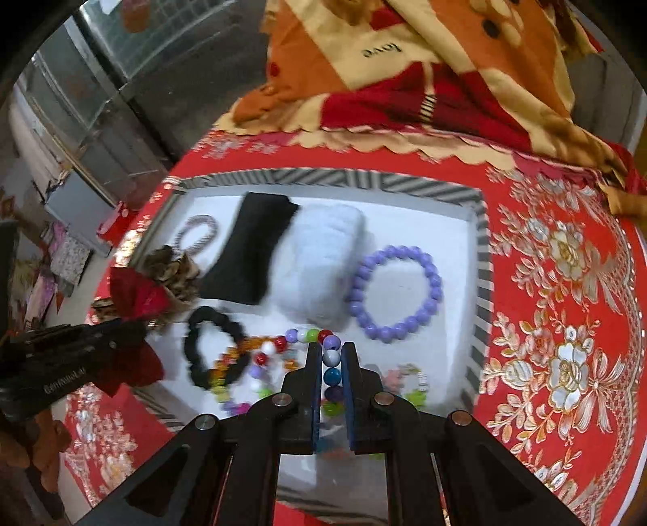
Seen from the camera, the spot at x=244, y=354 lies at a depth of 16.6 cm.
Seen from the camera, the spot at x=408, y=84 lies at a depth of 24.8 cm.
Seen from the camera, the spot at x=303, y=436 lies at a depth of 6.7 cm.
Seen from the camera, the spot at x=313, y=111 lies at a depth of 27.8 cm.
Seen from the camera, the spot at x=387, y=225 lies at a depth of 19.5 cm.
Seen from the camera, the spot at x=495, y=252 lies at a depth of 16.6 cm.
